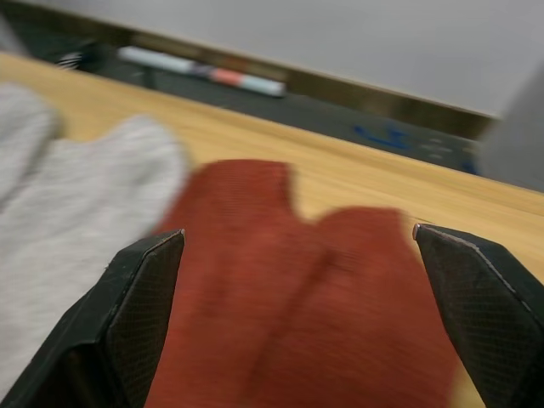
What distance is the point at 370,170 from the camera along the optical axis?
0.22 meters

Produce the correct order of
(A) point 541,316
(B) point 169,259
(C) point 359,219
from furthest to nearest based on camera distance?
(C) point 359,219, (B) point 169,259, (A) point 541,316

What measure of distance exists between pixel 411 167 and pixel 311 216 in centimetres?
7.7

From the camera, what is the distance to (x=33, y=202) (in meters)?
0.20

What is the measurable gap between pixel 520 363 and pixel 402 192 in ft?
0.51

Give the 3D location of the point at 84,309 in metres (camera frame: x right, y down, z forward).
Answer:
(-0.035, 0.020, 0.062)

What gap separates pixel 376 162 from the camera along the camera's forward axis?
21.9 cm

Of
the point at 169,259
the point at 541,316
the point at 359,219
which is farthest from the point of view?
the point at 359,219

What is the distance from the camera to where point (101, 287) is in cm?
6.6

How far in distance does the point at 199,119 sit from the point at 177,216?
3.11 inches

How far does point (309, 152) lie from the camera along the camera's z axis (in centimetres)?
22.5

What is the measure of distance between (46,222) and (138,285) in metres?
0.17

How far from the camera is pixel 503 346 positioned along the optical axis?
65mm

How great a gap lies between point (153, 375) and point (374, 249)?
0.14 m

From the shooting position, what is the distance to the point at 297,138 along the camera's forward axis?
0.757ft

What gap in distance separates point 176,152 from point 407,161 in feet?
0.51

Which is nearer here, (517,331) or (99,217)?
(517,331)

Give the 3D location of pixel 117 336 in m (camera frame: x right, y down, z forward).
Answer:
(-0.029, 0.025, 0.061)

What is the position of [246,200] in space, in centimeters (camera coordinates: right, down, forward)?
(-1.6, -0.1, 20.5)

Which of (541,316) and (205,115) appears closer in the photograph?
(541,316)

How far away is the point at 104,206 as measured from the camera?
0.20 metres

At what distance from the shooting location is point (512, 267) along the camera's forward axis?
6.9 centimetres

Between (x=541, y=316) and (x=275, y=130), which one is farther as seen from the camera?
(x=275, y=130)
